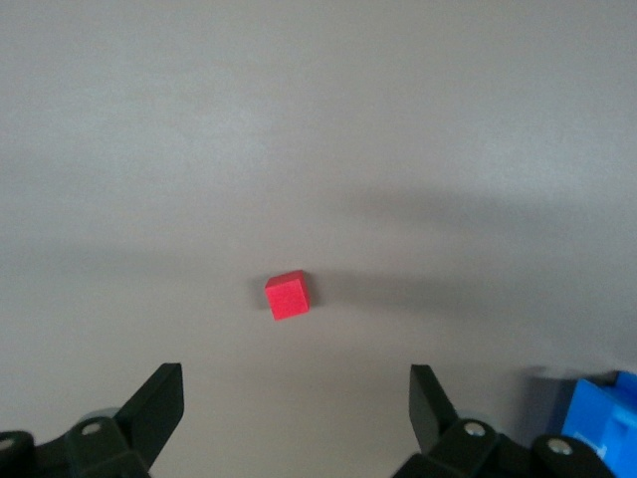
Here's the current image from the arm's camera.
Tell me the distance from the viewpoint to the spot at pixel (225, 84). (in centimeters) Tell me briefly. From the viewpoint of this photo, the spot at pixel (225, 84) is 34.7 centimeters away.
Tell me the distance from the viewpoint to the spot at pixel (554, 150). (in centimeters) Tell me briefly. From the viewpoint of this photo, the spot at pixel (554, 150) is 35.4 centimeters away.
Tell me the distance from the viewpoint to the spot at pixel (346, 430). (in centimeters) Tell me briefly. From the viewpoint of this photo, the spot at pixel (346, 430) is 40.8 centimeters away.
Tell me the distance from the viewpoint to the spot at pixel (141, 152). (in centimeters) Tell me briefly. From the viewpoint of this photo, the spot at pixel (141, 152) is 35.9 centimeters away.
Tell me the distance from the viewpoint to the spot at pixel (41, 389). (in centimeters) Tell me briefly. From the viewpoint of this photo, the spot at pixel (41, 389) is 40.4 centimeters away.
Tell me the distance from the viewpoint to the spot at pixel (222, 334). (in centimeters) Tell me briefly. From the viewpoint of this photo, the spot at pixel (222, 334) is 39.1 centimeters away.
